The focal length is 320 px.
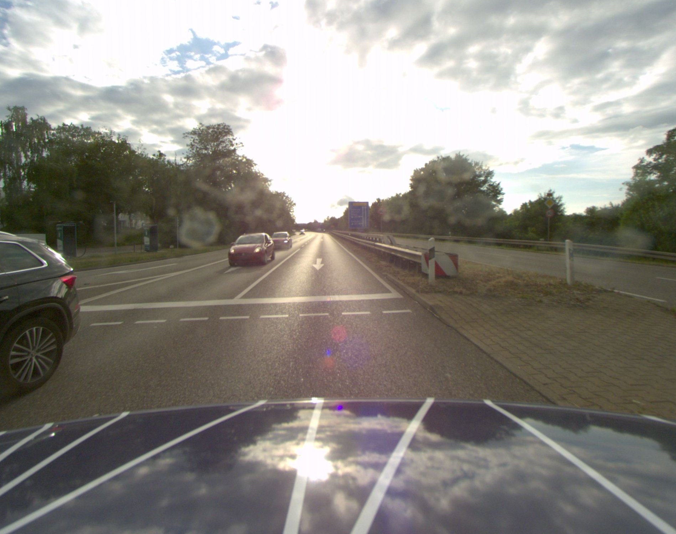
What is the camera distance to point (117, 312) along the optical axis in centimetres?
693

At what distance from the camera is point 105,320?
6311 millimetres

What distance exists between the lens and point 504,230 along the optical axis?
173ft

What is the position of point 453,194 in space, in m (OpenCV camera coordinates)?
(14.78, -9.43, 42.05)

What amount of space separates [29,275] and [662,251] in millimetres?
25080

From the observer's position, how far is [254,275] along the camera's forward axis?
12129 mm

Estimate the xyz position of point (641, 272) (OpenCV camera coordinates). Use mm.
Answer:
(11777, 159, 13403)

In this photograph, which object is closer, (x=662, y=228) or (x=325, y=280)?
(x=325, y=280)

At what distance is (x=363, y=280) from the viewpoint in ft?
33.7

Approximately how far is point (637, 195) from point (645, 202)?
1.75 ft

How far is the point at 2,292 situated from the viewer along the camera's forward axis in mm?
2974

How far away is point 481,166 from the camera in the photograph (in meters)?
42.6

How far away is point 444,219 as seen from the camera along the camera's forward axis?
4734 centimetres

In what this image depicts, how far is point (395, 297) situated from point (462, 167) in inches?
1645

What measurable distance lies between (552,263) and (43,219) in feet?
145

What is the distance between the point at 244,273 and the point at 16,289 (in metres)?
9.62

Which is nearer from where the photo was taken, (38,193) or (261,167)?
(38,193)

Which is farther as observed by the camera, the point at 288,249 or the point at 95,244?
the point at 95,244

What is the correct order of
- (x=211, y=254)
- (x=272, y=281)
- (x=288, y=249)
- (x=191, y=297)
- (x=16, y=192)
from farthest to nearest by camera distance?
(x=16, y=192)
(x=288, y=249)
(x=211, y=254)
(x=272, y=281)
(x=191, y=297)

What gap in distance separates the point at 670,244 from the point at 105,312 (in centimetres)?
2473

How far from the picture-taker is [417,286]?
8.15 m

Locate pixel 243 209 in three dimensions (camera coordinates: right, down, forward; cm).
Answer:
(-1593, -966, 5314)

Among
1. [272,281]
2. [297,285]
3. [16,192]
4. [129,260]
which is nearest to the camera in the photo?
[297,285]
